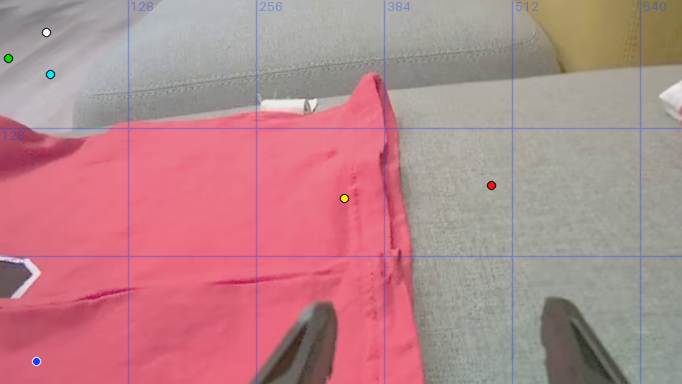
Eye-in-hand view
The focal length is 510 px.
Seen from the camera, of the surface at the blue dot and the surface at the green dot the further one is the surface at the green dot.
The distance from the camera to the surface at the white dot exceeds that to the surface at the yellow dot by 238.6 centimeters.
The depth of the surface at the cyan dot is 199.9 centimeters.
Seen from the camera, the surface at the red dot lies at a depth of 22.3 centimeters.
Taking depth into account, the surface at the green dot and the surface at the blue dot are 252.2 centimeters apart.
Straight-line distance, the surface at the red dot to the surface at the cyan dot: 210.0 centimeters.
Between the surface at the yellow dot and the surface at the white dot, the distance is 279.8 centimeters.
